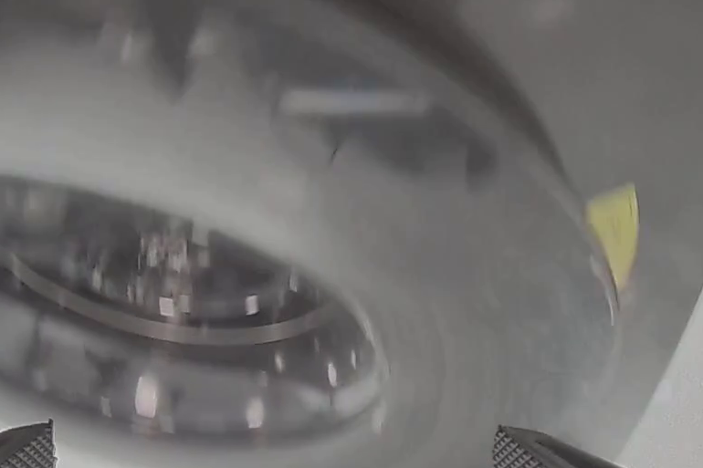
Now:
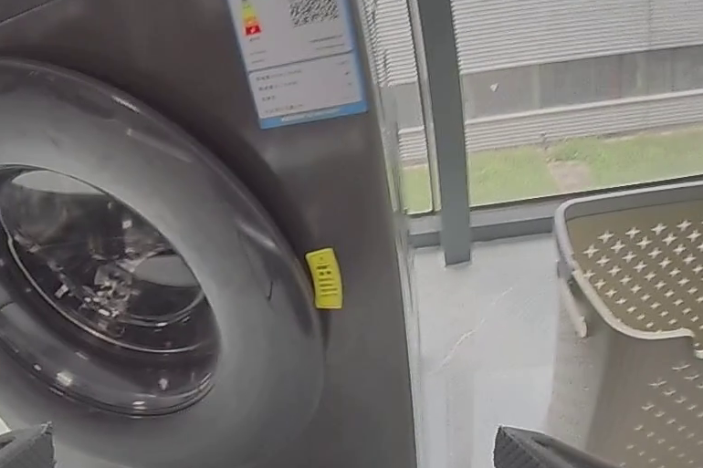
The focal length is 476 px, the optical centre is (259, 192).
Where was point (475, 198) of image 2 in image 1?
hidden
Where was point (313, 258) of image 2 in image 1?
[597, 209]
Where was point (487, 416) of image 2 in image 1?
hidden
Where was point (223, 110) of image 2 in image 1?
out of view
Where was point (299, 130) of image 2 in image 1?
out of view
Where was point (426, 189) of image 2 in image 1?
hidden
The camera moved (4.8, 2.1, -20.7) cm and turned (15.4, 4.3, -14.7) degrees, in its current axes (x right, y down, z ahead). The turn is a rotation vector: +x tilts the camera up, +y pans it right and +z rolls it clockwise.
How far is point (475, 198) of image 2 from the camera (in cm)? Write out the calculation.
In image 1: hidden, so can't triangulate
Depth ≈ 109.8 cm
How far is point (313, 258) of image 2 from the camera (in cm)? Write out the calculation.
In image 1: (597, 209)
Lens distortion: too large to triangulate
Depth ≈ 33.9 cm
